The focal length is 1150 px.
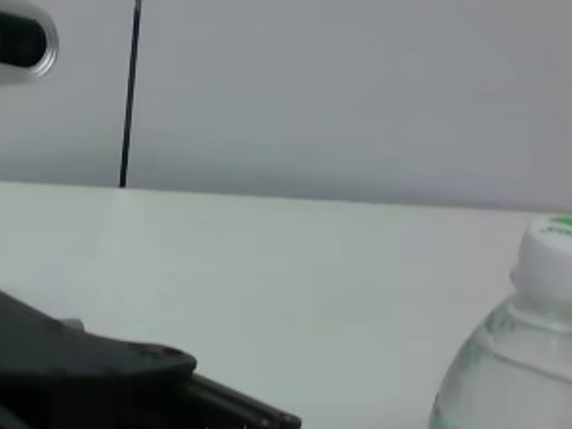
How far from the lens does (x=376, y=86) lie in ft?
2.710

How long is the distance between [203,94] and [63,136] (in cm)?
10.2

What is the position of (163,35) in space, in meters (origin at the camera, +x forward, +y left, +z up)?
(0.794, 0.084, 0.122)

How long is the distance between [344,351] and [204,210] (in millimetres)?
185

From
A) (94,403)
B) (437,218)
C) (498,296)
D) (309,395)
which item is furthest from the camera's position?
(437,218)

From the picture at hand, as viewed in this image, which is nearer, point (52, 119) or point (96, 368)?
point (96, 368)

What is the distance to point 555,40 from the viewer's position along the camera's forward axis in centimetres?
82.5

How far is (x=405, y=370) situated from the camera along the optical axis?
63.4 cm

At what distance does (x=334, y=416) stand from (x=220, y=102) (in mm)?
307

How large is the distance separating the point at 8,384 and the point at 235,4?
55.9 cm

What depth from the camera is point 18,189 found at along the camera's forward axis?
0.770 meters

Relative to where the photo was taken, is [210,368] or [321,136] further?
[321,136]

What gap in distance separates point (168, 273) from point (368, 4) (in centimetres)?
24.1

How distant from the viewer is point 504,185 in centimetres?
86.6

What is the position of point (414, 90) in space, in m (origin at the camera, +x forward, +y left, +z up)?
(0.830, -0.089, 0.086)

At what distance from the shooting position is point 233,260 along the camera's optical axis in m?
0.723

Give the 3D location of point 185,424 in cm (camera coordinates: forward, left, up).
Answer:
(29.9, 2.6, -5.5)

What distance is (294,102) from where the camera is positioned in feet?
2.706

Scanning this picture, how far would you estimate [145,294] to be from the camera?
2.188ft

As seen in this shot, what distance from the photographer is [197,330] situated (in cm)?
63.7

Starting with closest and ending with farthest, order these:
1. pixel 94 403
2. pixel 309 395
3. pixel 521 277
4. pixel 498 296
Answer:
pixel 94 403, pixel 521 277, pixel 309 395, pixel 498 296

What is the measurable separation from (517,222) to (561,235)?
475 mm
